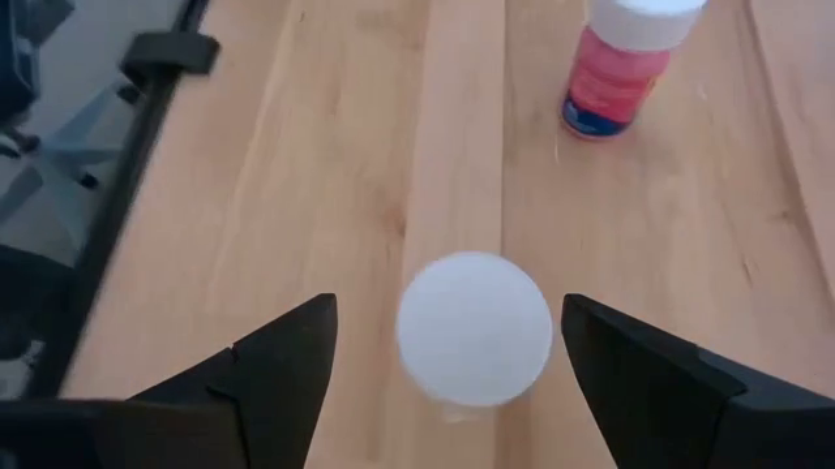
object width the white cap: 4.5 centimeters
lens-to-white cap distance: 12.1 centimeters
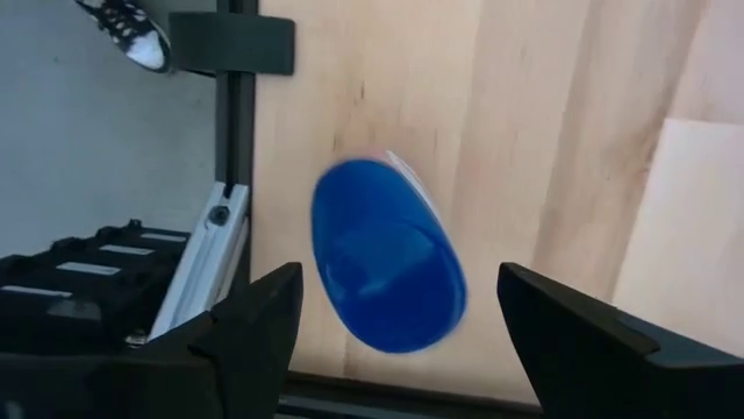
object width the blue-capped bottle: 3.9 centimeters
lens-to-blue-capped bottle distance: 10.8 centimeters
